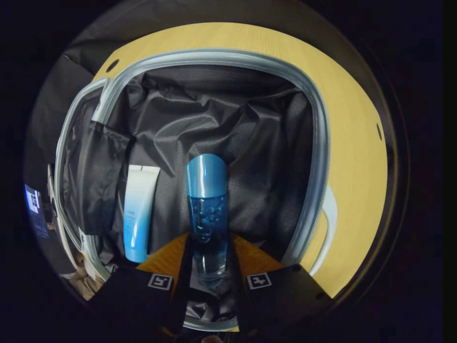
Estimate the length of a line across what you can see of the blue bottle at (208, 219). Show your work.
Actual size ≈ 3.3 cm
Opposite edges: (190, 221), (226, 219)
Size in the image = √((226 − 190)² + (221 − 219)²) = 36 px
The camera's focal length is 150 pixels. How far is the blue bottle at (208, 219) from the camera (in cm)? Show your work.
Distance = focal length × actual size ÷ size in the image = 150 × 3.3 ÷ 36 = 13.8 cm
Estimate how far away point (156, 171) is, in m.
0.180
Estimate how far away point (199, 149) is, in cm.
16.6
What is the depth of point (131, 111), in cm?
18.9
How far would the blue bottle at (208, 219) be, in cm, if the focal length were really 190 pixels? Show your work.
Distance = focal length × actual size ÷ size in the image = 190 × 3.3 ÷ 36 = 17.4 cm
